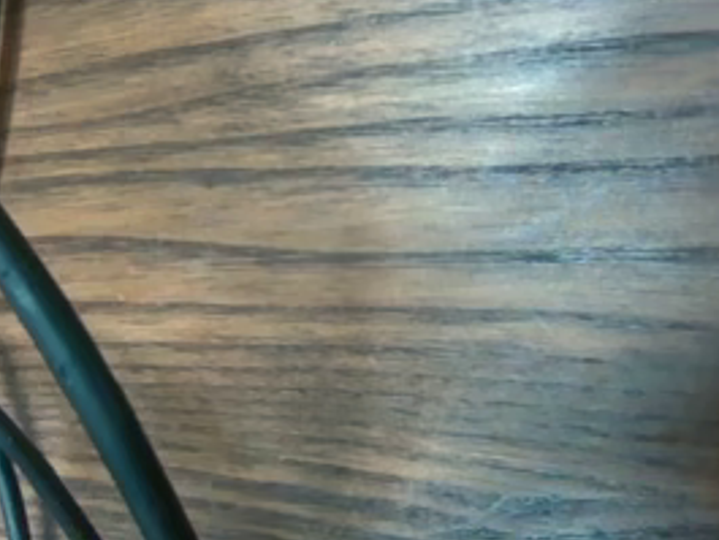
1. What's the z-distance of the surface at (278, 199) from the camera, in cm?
11.1 cm.
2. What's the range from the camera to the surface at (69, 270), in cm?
12.6 cm.
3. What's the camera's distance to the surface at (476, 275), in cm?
10.4 cm.
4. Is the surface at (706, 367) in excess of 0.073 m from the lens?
Yes.
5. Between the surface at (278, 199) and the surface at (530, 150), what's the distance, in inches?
1.3 in.
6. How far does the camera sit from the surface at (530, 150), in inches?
3.9 in.
